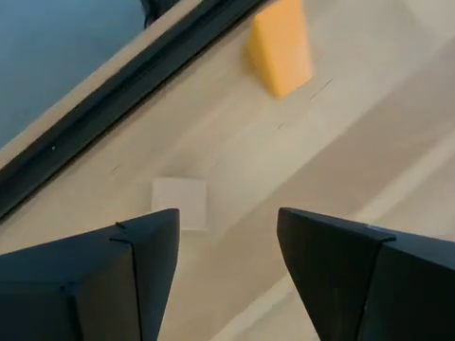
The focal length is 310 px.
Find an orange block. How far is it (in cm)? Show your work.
Location: (281, 47)
Endpoints: (246, 54), (308, 44)
Apparent size = √((308 − 246)² + (54 − 44)²) = 63 px
Actual size ≈ 4.2 cm
Depth = focal length × actual size / apparent size = 310 × 4.2 / 63 = 20.7 cm
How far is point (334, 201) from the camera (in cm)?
21.2
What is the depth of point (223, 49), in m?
0.220
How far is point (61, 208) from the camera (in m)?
0.218
